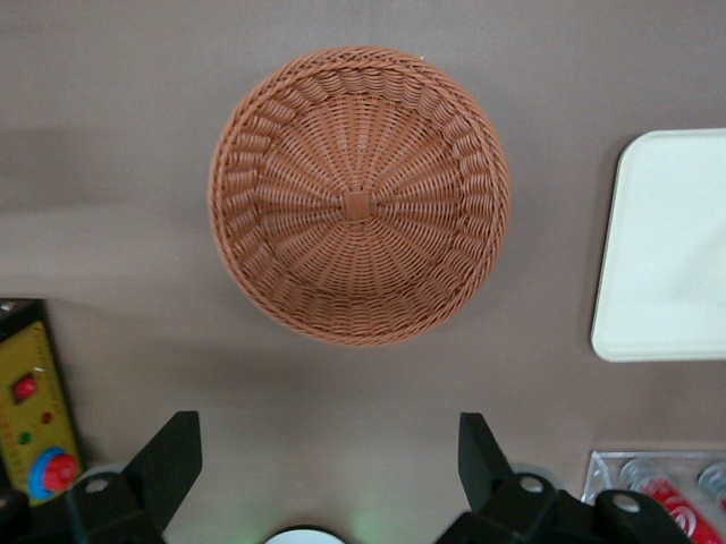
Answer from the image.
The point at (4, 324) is 6.2 cm above the work surface.
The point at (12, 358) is 6.7 cm above the work surface.
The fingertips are 34.3 cm off the work surface.
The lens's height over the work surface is 47.8 cm.
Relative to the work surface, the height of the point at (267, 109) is 4.3 cm.
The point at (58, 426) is 3.7 cm above the work surface.
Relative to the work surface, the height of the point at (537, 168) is 0.0 cm.
